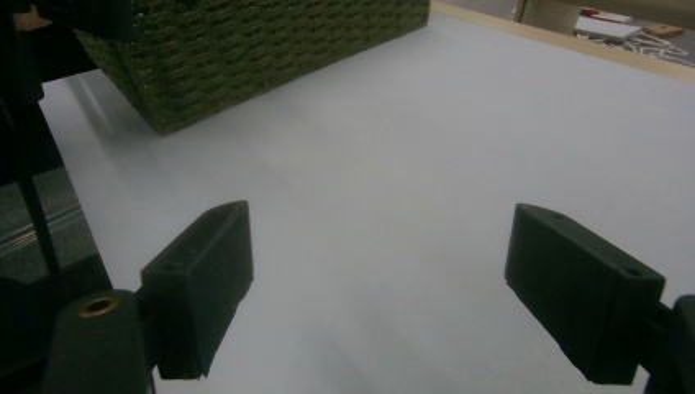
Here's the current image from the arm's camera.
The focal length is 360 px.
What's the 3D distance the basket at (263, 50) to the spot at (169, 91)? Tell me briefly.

Straight line: 9.7 centimeters.

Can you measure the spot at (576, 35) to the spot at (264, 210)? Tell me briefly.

Best guess: 251.8 centimeters.

